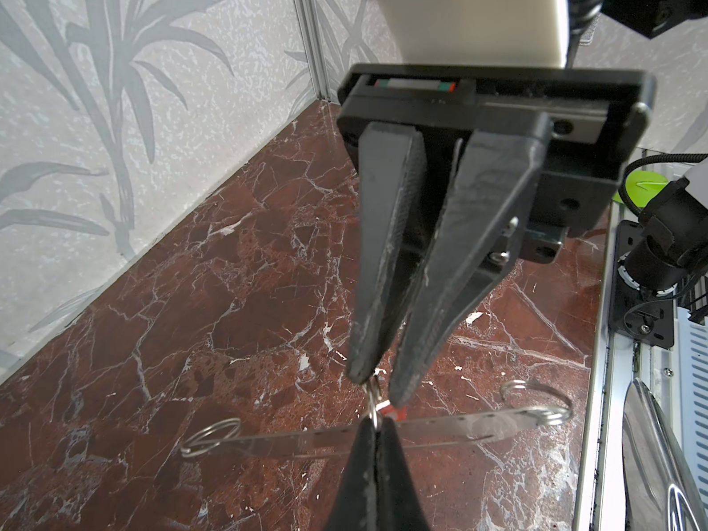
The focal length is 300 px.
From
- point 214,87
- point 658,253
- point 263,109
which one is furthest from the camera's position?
point 263,109

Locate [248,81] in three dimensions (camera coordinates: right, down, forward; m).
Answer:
(-0.228, -0.379, 0.681)

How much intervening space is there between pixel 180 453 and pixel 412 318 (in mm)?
412

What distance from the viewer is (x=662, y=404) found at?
0.319 metres

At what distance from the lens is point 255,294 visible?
48.8 centimetres

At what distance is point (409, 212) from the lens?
10.7 cm

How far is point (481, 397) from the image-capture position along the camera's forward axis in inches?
14.04

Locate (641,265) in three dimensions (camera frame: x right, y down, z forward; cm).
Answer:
(38.3, 0.1, 36.6)

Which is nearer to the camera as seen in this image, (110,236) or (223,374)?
(223,374)

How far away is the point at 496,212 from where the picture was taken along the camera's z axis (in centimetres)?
8.0

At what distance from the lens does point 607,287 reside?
0.406m

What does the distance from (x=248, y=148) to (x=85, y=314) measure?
422 millimetres

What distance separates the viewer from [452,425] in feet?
1.114

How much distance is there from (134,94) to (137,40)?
0.075m

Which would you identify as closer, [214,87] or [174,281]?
[174,281]

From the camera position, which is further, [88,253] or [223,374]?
[88,253]

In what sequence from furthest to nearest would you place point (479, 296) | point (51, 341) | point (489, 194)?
1. point (51, 341)
2. point (479, 296)
3. point (489, 194)

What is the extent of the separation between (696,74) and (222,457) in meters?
0.881

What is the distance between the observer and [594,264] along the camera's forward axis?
430 millimetres

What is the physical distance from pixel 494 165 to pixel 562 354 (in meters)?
0.393

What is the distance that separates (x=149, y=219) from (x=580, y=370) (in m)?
0.739

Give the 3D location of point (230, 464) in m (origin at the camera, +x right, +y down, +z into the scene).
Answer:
(-0.140, 0.215, 0.361)

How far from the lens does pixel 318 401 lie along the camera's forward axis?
0.384 meters
